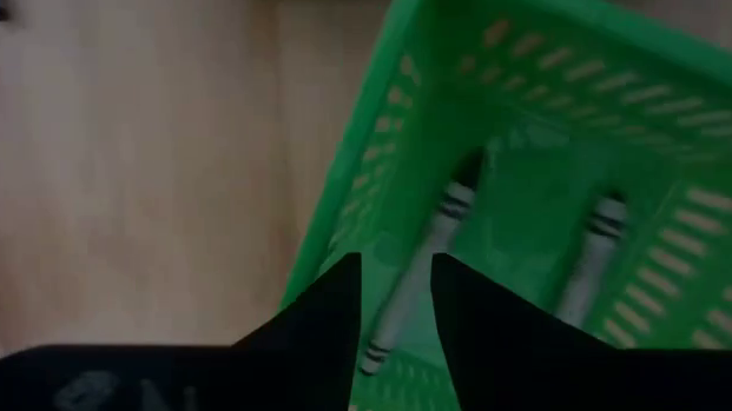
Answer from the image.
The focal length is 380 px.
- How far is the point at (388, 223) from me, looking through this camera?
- The camera is 5.3 in from the point at (388, 223).
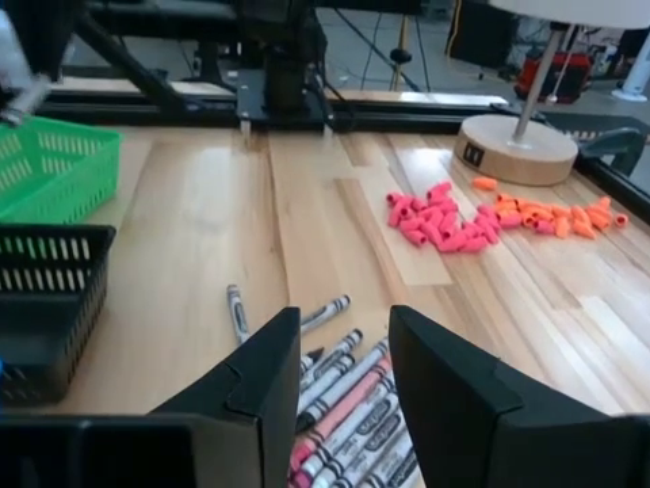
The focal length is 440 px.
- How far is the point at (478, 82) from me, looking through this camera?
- The camera is 144.1 in from the point at (478, 82).
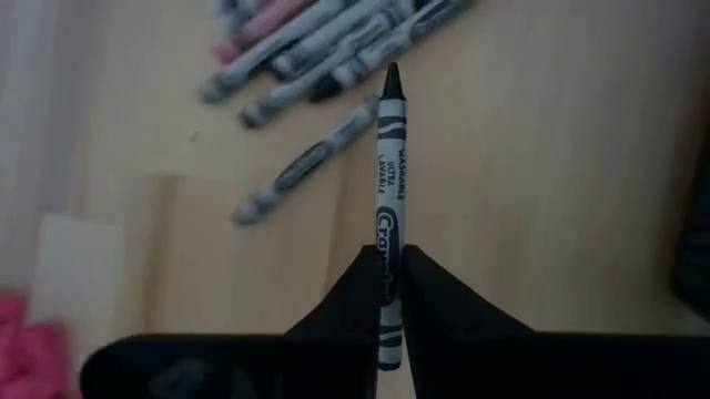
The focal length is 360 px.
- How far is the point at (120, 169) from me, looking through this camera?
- The camera is 6.0 in from the point at (120, 169).
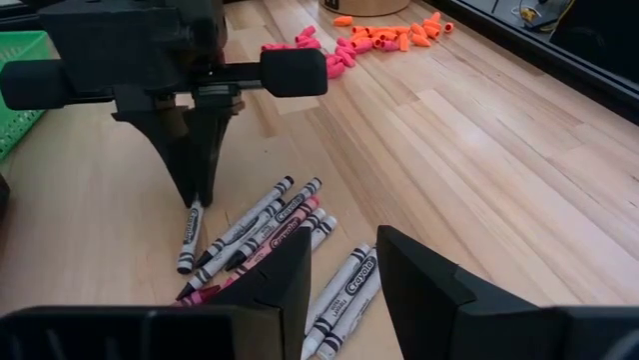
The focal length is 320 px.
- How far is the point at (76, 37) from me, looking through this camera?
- The camera is 5.9 in from the point at (76, 37).
